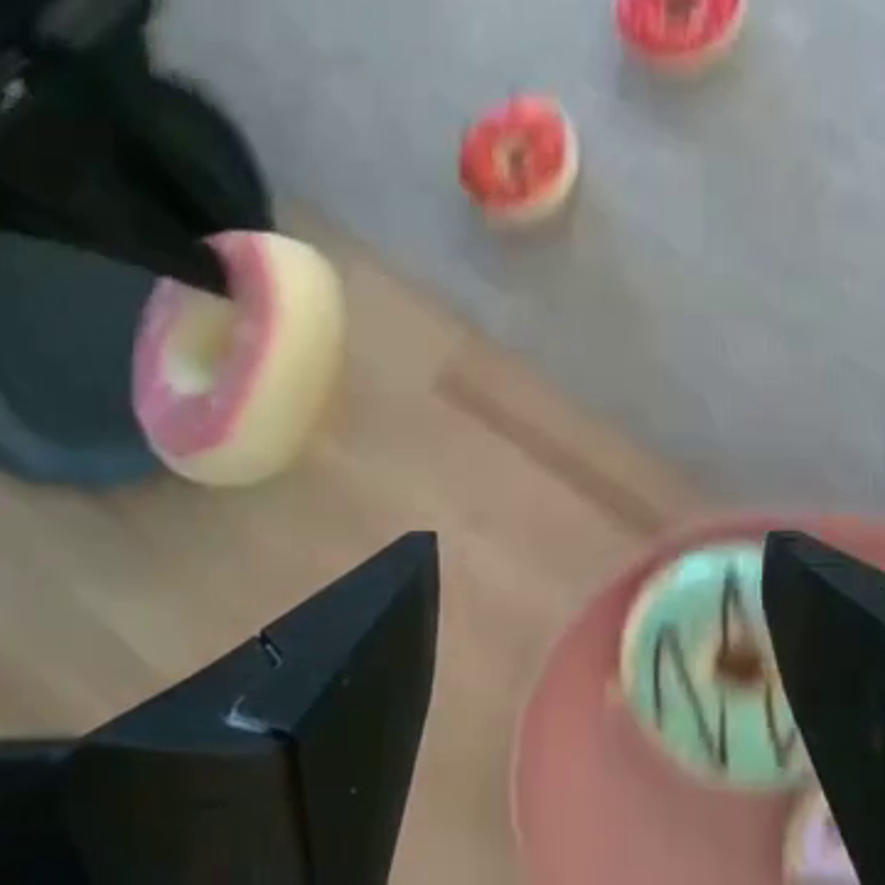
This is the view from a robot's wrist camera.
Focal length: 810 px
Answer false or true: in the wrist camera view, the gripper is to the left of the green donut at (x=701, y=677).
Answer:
true
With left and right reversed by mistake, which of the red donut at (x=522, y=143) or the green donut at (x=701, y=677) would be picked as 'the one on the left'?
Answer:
the green donut
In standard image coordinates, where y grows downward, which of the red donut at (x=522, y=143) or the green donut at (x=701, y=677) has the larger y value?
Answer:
the green donut
